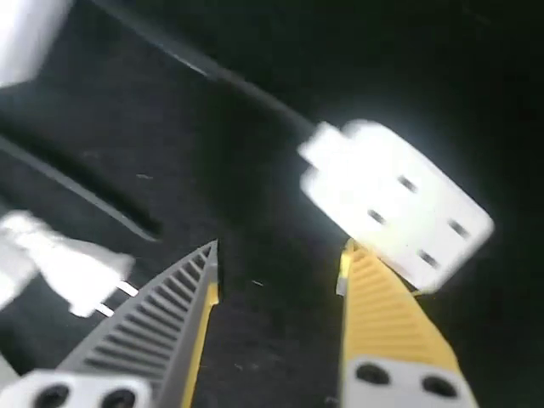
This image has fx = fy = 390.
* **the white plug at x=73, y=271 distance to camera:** 12.5 centimetres
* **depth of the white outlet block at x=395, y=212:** 12.1 centimetres
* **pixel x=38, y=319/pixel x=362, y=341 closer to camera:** pixel x=362, y=341
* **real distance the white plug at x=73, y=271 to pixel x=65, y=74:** 6.1 centimetres
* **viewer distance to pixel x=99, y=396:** 6.7 centimetres
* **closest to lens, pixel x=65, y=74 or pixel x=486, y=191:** pixel x=65, y=74
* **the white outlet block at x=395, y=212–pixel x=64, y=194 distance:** 10.3 centimetres
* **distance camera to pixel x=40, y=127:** 11.2 centimetres
